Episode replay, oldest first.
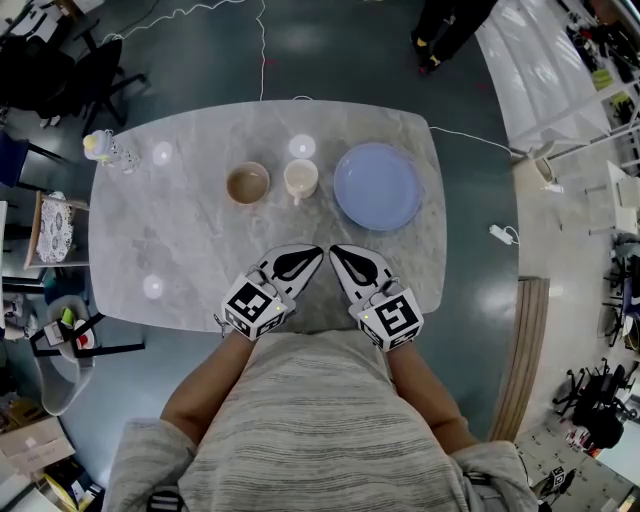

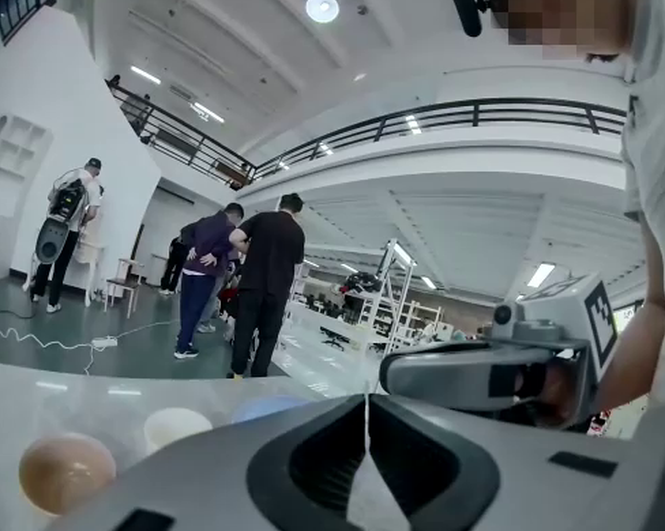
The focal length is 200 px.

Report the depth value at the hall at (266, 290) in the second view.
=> About 1.55 m.
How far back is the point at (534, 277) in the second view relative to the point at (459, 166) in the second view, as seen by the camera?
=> About 0.73 m.
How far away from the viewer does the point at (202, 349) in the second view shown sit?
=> About 2.21 m.
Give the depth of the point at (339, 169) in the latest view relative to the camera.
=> About 2.59 m.
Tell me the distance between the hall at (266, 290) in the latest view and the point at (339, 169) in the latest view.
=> About 1.86 m.
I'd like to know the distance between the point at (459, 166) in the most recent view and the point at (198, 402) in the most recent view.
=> About 2.20 m.
